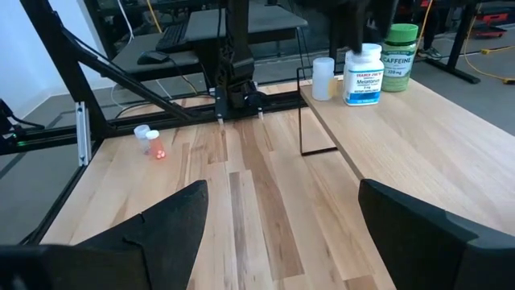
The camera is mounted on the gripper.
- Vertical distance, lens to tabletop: 13 inches
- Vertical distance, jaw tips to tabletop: 10 inches
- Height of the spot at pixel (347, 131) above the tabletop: 6 inches
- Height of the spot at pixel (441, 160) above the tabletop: 6 inches
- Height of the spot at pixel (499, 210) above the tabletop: 6 inches
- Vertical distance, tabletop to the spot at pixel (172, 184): 0 inches
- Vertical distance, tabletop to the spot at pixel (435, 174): 6 inches
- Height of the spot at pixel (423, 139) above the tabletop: 6 inches
